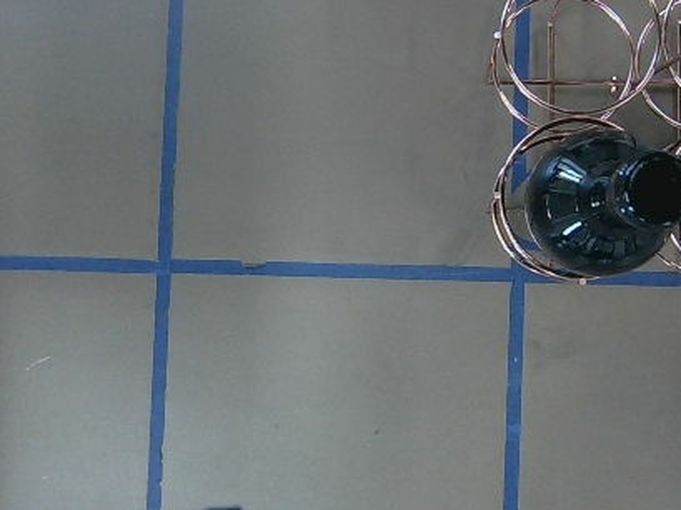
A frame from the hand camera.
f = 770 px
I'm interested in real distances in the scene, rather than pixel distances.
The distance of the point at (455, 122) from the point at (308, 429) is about 23.4 cm.
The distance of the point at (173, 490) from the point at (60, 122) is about 26.9 cm.
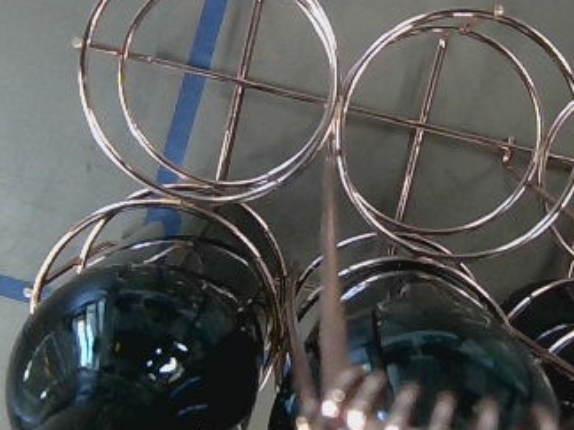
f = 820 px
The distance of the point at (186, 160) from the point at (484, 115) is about 14.3 cm.
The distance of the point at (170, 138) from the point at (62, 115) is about 5.1 cm.
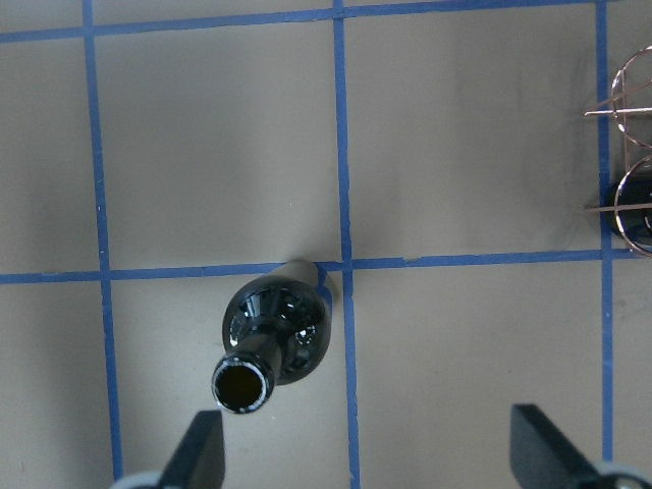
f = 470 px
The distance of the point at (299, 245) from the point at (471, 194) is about 17.2 cm.
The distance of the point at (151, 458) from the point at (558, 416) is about 40.8 cm.
